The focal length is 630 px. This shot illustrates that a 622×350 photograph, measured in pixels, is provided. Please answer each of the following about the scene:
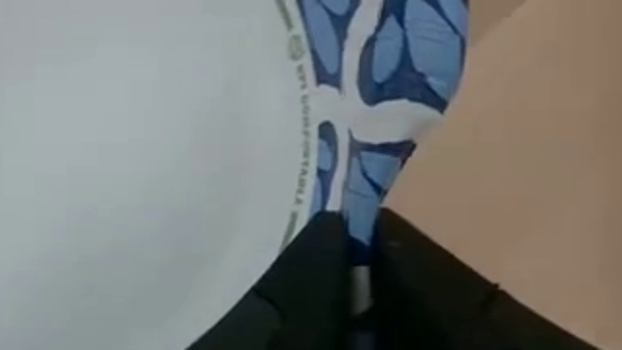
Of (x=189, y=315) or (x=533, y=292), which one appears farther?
(x=533, y=292)

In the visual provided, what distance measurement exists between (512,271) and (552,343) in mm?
110

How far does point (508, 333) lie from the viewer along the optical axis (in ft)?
0.214

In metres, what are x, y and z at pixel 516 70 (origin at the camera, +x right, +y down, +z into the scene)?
(0.057, -0.029, 0.176)

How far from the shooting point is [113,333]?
0.454ft

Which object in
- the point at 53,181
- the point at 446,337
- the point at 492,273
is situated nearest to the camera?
the point at 446,337

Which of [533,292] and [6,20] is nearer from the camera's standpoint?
[6,20]

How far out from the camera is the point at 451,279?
0.256 feet

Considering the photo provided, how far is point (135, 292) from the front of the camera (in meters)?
0.140

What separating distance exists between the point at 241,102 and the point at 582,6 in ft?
0.356

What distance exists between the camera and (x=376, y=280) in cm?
8.6

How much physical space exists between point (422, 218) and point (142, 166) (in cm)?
7.2

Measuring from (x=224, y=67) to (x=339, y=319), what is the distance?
0.088 meters

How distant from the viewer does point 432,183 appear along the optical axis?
16.6 cm

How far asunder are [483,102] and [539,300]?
5.4 centimetres

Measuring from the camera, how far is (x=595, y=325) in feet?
0.570

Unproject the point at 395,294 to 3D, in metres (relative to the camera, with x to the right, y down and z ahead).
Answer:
(0.010, 0.014, 0.077)

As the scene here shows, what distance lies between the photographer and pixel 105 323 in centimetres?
13.9

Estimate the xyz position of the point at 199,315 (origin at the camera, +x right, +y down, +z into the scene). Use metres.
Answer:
(-0.025, 0.031, 0.141)

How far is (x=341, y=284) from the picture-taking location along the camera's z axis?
7.9 cm

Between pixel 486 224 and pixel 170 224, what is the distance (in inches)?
3.25

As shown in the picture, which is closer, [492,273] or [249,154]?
[249,154]

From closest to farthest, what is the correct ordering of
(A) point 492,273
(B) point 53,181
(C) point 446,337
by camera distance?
(C) point 446,337 < (B) point 53,181 < (A) point 492,273
